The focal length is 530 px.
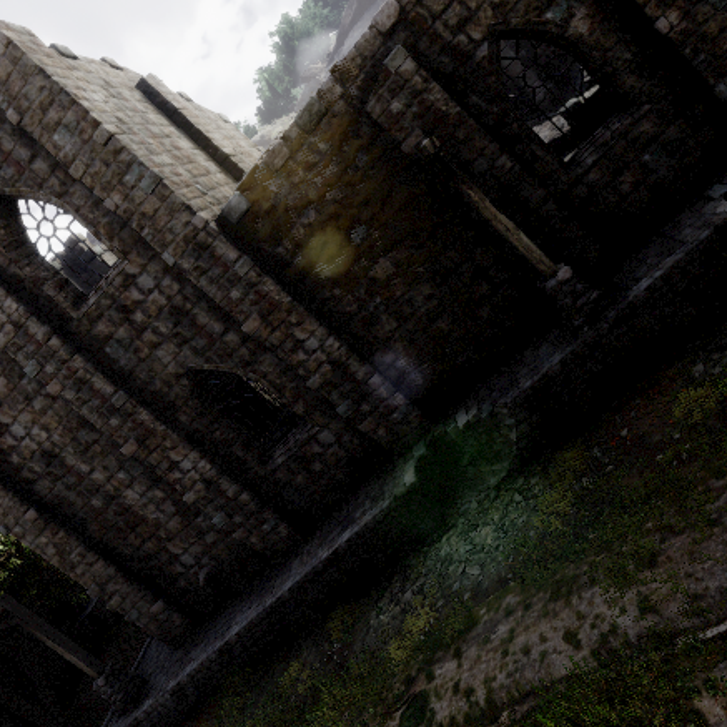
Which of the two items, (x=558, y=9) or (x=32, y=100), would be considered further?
(x=32, y=100)

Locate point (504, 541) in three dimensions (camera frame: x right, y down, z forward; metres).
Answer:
(2.52, 3.13, 10.02)

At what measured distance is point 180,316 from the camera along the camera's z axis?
41.0 ft

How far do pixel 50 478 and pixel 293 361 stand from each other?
7843 millimetres

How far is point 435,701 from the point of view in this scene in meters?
8.74

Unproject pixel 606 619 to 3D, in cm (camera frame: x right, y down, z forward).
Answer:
(317, 330, 744)

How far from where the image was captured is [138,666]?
18.4 metres

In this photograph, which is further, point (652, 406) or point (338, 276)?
point (338, 276)

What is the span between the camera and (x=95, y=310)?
12607mm

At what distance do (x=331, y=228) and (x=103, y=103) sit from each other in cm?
594

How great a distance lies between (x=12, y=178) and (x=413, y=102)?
9.12 meters

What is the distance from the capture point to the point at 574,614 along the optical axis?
785 centimetres

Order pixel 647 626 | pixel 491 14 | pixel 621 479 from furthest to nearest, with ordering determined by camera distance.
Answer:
pixel 491 14 → pixel 621 479 → pixel 647 626

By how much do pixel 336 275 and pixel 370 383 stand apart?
2.62 m

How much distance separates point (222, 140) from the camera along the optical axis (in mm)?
16123

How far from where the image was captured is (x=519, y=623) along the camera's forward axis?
848 cm

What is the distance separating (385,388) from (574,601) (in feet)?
19.1

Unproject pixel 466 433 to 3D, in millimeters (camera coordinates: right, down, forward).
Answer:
(2258, 1473, 12045)

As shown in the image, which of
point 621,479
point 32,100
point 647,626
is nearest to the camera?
point 647,626

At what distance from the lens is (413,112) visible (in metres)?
10.1

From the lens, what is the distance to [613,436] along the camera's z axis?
9.69m

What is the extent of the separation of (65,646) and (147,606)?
2441 millimetres
